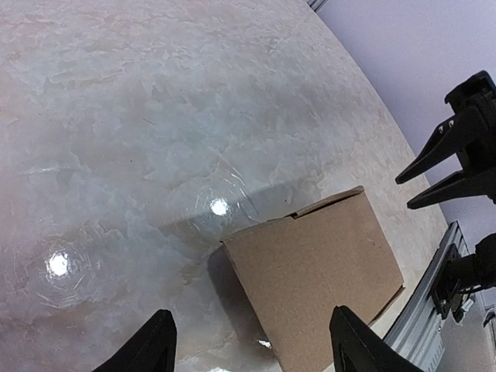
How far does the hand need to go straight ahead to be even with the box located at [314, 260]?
Roughly 7.9 centimetres

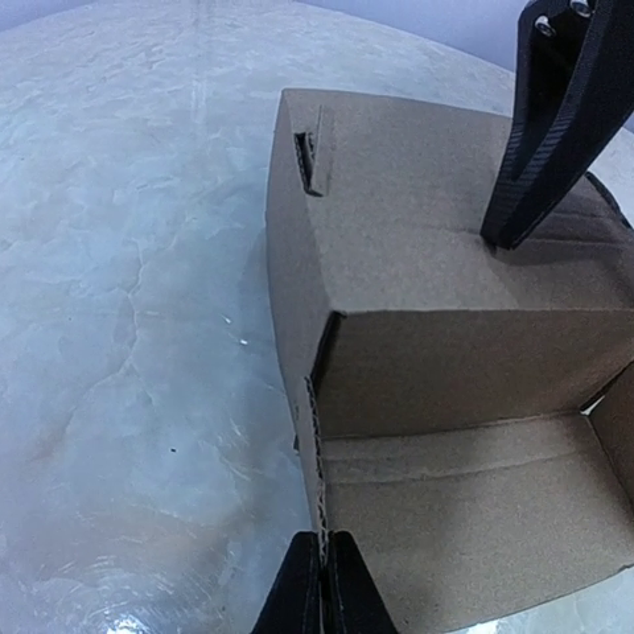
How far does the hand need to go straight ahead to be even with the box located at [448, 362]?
Roughly 2.7 centimetres

